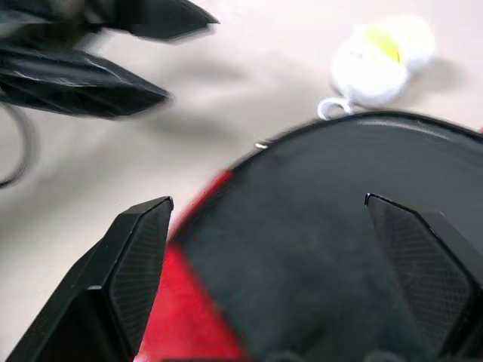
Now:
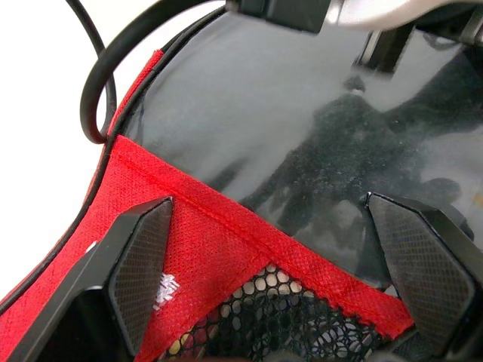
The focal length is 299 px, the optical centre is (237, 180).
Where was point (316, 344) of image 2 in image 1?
out of view
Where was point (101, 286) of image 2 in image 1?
on the gripper
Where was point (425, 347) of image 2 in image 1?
on the gripper
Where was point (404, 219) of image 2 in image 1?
on the gripper
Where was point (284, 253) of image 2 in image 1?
out of view
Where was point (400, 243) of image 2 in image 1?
on the gripper
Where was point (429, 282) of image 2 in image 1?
on the gripper
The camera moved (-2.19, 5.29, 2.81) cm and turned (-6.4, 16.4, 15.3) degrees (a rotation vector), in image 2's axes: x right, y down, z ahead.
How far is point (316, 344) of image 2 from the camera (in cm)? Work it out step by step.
Same point in image 1: out of view, so can't triangulate
Depth by eye ≈ 8.3 cm
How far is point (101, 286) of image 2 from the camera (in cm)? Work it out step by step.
Same point in image 1: it moves with the camera, so can't triangulate
Depth by eye ≈ 5.9 cm
